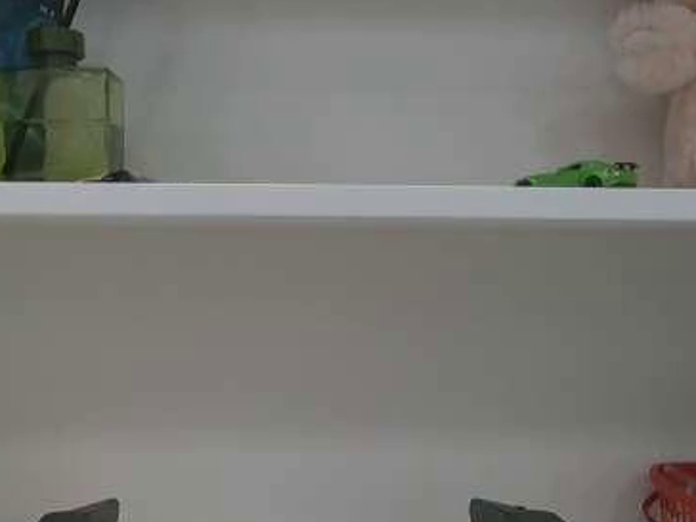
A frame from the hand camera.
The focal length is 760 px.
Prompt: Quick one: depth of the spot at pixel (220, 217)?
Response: It's roughly 44.7 cm from the lens.

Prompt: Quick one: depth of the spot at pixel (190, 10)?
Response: It's roughly 65.6 cm from the lens.

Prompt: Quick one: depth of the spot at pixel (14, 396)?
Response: It's roughly 63.9 cm from the lens.

